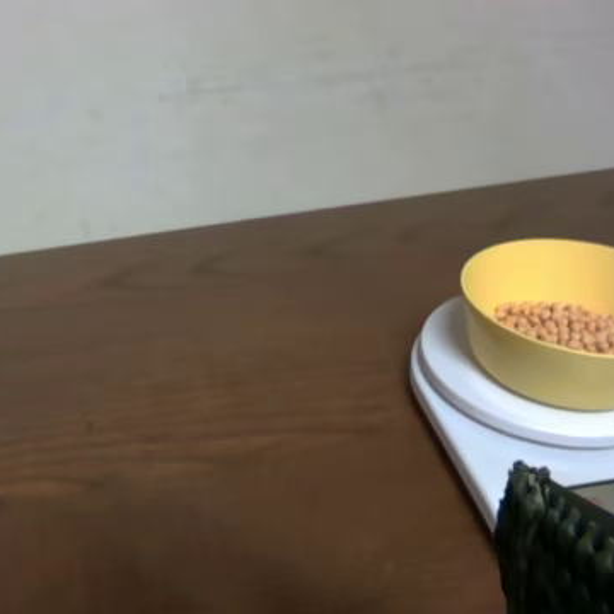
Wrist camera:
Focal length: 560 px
L/R offset to the pale-yellow bowl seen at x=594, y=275 from the tips (cm)?
Answer:
20.7 centimetres right
From this vantage point, how far off is the pale-yellow bowl (cm)?
Answer:
32.3 centimetres
